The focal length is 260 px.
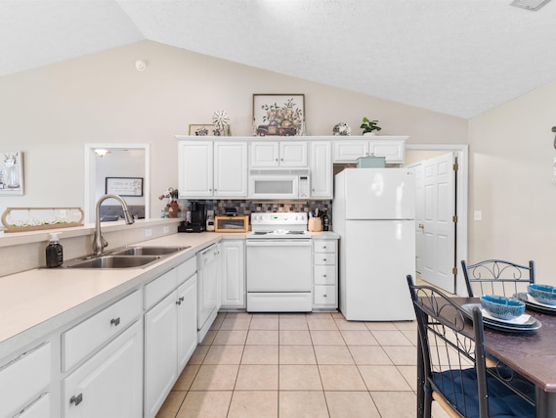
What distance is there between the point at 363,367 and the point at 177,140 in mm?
3410

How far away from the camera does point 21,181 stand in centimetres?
365

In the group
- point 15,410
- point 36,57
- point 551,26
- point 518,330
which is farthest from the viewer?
point 36,57

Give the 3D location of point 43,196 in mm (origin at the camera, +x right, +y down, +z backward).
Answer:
(-3284, -180, -3691)

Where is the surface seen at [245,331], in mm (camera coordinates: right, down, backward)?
(-321, 1219, -2635)

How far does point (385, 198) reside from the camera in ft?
9.26

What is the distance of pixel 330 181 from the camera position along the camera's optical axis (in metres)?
3.33

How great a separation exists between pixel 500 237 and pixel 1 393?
3.97 meters

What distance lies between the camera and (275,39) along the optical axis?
296cm

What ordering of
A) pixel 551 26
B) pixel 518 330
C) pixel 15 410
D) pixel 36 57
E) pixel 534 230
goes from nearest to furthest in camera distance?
pixel 15 410
pixel 518 330
pixel 551 26
pixel 534 230
pixel 36 57

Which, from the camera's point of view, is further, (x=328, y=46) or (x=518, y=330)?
(x=328, y=46)

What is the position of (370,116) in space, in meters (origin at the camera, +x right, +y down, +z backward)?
(1.28, -1.28, -3.65)

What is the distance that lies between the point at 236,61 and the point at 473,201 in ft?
12.0

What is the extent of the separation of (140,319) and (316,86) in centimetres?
349

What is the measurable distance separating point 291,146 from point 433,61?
169 centimetres

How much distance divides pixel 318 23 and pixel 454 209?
288cm

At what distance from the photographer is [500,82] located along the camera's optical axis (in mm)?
2702

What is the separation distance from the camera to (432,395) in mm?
1184

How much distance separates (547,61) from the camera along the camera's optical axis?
2.26 metres

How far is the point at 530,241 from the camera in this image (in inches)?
104

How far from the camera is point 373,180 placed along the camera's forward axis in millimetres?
2833

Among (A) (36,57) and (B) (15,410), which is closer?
(B) (15,410)

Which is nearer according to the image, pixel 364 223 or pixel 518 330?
pixel 518 330
